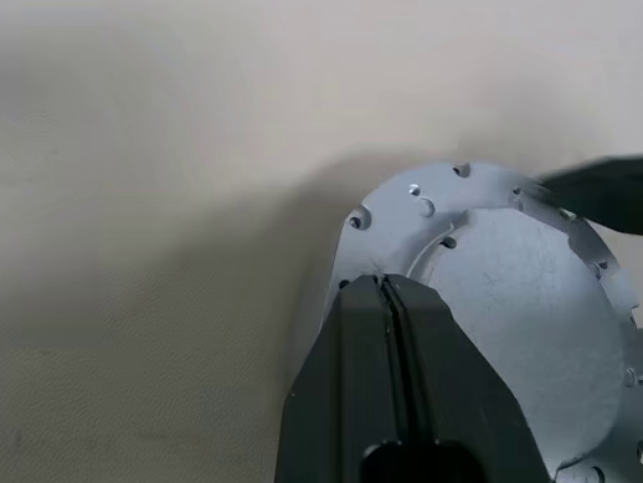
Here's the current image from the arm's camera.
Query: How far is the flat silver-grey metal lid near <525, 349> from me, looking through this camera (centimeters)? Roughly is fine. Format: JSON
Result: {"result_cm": 11}
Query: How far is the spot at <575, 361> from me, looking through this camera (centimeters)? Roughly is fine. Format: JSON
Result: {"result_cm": 11}
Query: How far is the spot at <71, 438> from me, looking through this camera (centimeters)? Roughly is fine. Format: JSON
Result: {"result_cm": 10}
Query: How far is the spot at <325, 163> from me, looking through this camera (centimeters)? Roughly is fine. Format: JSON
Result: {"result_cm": 14}
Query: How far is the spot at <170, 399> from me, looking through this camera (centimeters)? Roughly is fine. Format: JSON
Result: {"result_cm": 10}
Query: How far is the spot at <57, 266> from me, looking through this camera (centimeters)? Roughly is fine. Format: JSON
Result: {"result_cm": 10}
